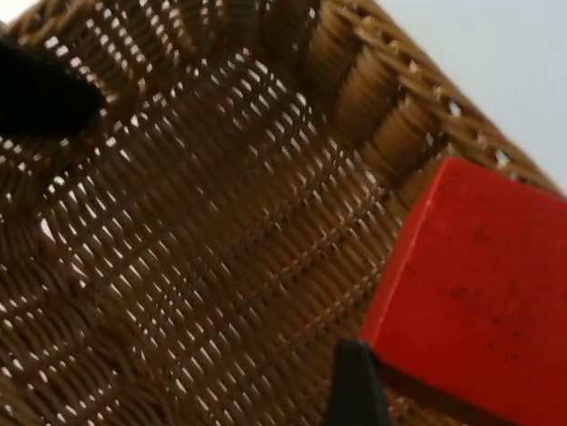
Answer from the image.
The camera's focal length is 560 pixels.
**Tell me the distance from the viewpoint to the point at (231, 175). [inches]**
roughly 13.1 in

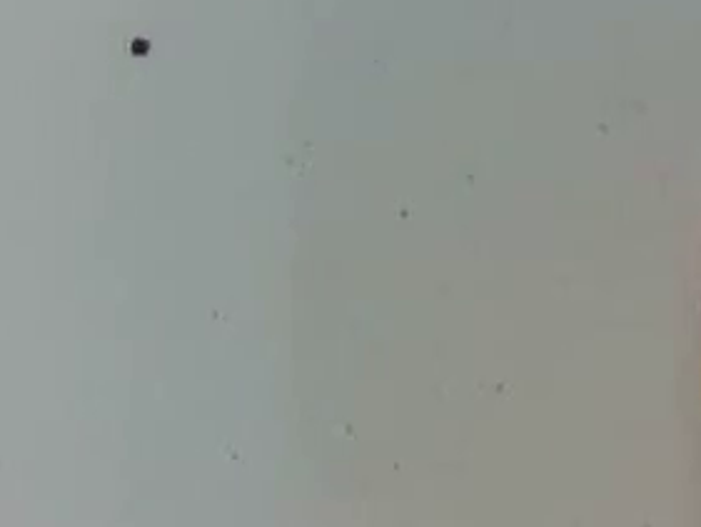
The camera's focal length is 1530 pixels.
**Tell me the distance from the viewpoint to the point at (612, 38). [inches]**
roughly 8.4 in

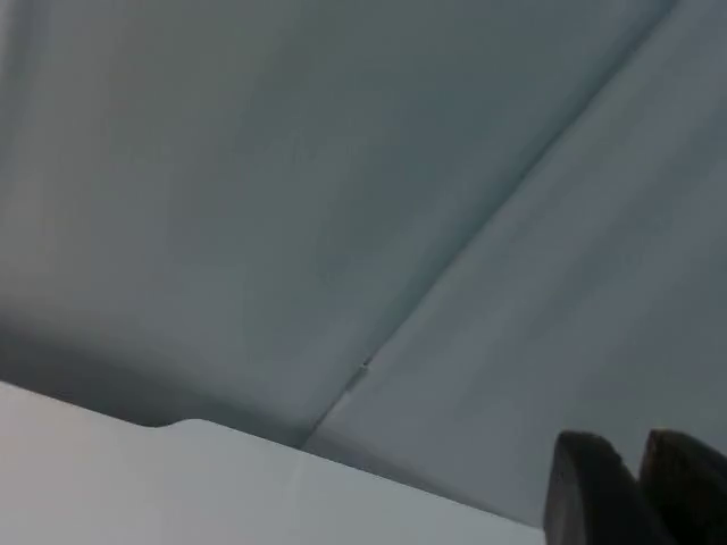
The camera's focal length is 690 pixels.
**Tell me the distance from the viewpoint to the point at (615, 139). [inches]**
roughly 22.9 in

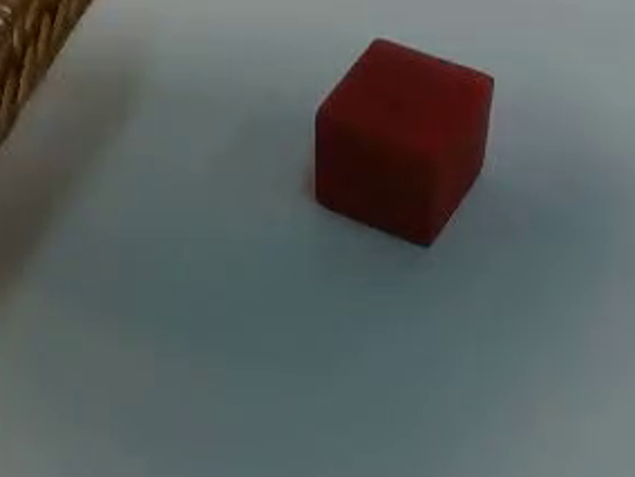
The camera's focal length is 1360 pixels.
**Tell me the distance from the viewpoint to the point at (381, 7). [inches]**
roughly 24.4 in

